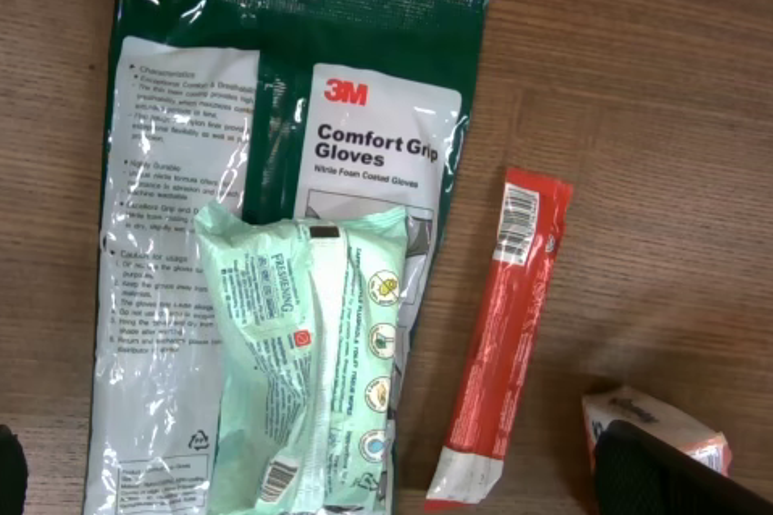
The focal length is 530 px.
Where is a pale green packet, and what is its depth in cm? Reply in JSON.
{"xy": [300, 273], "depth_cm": 18.0}
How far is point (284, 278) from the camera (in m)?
0.178
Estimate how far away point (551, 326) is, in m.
0.237
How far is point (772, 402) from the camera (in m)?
0.257
